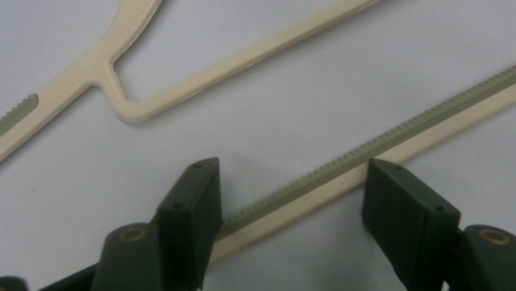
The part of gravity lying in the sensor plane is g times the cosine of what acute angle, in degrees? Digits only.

82

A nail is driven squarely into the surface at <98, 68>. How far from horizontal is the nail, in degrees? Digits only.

89

